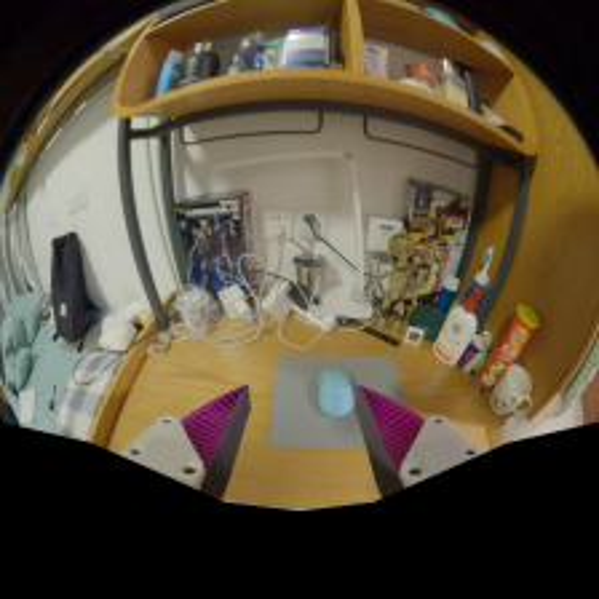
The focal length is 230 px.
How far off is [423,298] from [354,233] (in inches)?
11.35

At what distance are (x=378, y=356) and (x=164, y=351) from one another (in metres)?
0.518

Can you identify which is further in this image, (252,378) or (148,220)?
(148,220)

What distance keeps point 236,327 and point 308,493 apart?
43.3cm

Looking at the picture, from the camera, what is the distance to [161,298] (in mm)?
771

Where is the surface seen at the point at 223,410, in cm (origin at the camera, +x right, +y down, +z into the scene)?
(-4.5, 6.5, 12.1)

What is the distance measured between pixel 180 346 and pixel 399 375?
1.726 feet

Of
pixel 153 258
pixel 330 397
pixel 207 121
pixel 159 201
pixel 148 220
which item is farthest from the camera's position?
pixel 153 258

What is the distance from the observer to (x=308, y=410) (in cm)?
40.2

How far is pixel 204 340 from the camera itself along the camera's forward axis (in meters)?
0.546

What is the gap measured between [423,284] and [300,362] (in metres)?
0.419

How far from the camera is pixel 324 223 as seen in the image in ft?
1.984

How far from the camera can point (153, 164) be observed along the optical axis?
492 mm

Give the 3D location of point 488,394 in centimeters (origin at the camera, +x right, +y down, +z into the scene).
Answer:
(44.9, 22.9, 37.9)

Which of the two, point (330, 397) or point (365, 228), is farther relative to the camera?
point (365, 228)

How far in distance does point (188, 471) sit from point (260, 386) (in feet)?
1.311

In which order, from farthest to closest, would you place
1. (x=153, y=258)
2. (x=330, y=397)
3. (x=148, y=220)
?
(x=153, y=258)
(x=148, y=220)
(x=330, y=397)

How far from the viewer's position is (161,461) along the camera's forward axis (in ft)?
0.204

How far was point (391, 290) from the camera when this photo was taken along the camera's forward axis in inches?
22.24

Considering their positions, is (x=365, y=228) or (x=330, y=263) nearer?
(x=365, y=228)

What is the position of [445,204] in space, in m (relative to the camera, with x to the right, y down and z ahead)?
(0.365, -0.237, 0.469)

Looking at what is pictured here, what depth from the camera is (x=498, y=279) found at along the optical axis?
42.5cm

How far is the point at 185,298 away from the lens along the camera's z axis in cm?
53.5
